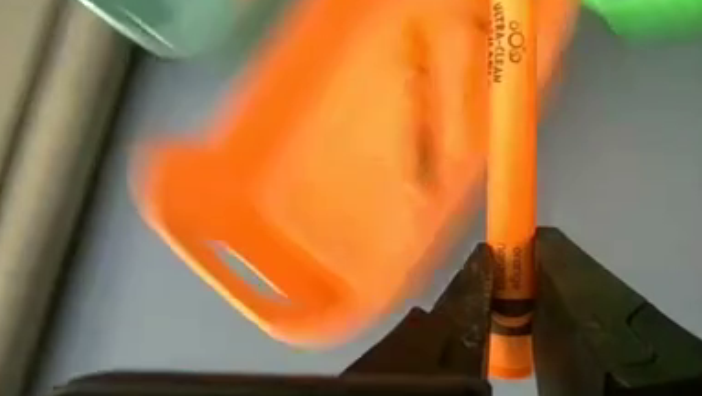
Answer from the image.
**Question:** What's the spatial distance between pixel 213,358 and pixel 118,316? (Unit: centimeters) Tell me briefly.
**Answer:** 5.7 cm

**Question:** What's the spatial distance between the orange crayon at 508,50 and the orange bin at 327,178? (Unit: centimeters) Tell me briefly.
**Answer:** 17.1 cm

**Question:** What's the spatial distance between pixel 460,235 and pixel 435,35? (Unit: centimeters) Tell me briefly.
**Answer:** 8.4 cm

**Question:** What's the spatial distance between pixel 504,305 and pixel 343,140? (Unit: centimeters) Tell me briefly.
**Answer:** 17.5 cm

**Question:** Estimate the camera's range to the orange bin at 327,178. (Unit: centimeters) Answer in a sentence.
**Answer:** It's roughly 25.6 cm from the lens.

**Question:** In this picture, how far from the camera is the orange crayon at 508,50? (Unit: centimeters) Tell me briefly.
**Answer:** Close to 8.9 cm.

